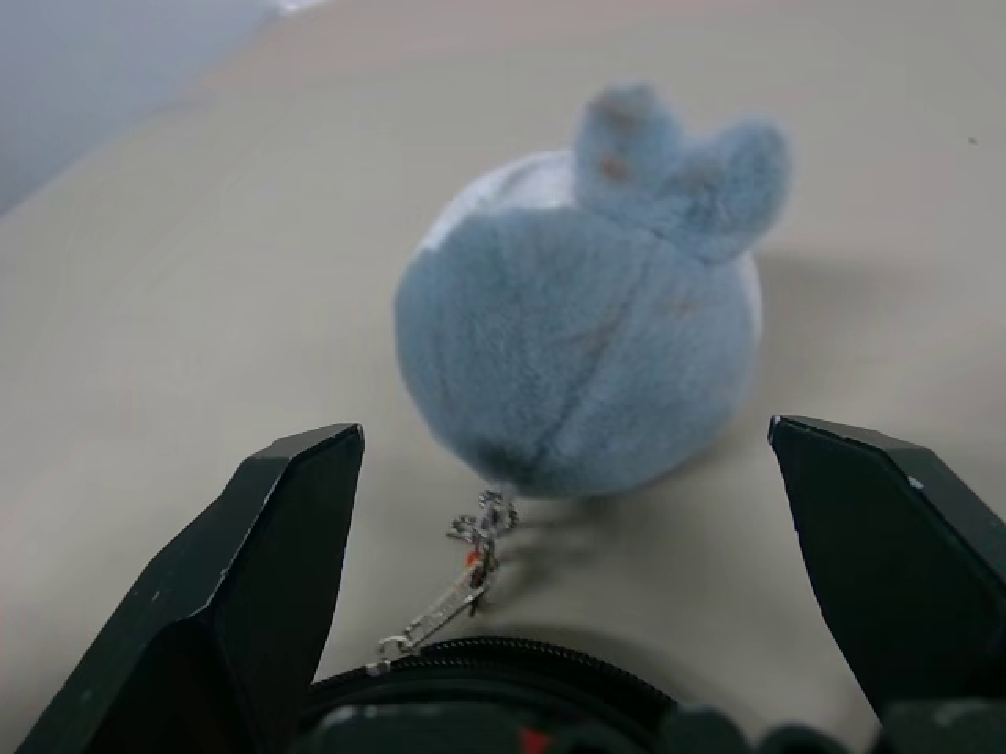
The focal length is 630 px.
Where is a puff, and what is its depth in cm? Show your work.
Position in the image: (583, 321)
Edge pixels: (525, 491), (647, 90)
Apparent size = sqrt((647 - 525)^2 + (491 - 90)^2) = 419 px
Physical size ≈ 7.5 cm
Distance = focal length * physical size / apparent size = 630 * 7.5 / 419 = 11.3 cm
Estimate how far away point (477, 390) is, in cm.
11.4
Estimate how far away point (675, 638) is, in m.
0.125
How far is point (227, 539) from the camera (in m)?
0.064
